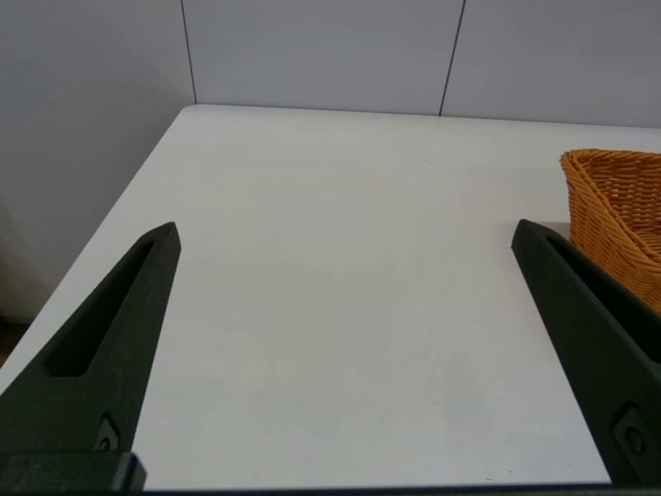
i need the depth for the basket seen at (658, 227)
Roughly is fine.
about 50cm

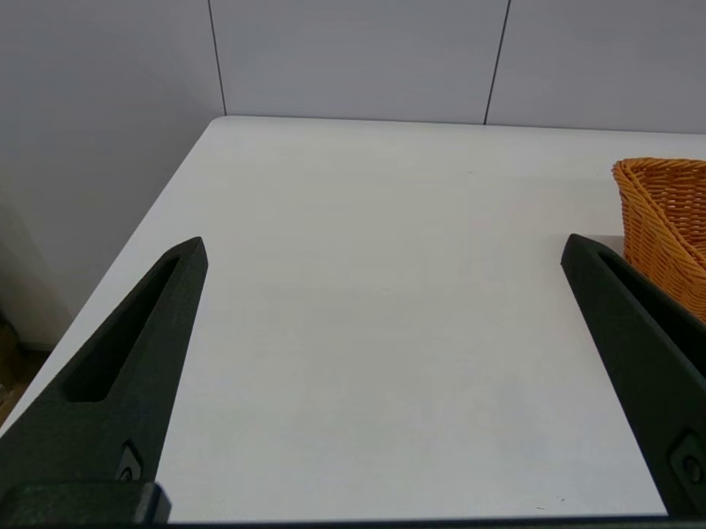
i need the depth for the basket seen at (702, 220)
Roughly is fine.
about 47cm

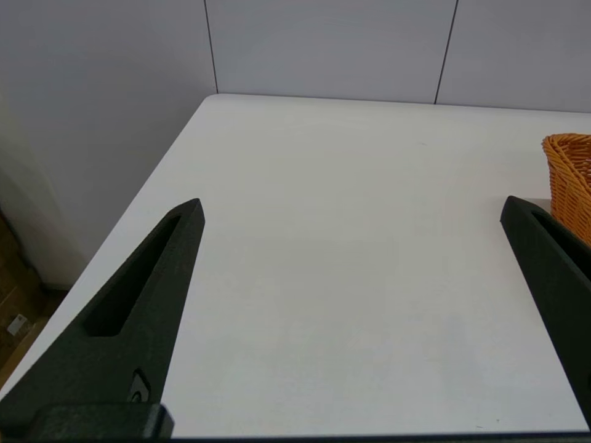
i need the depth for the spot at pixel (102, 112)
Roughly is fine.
about 77cm

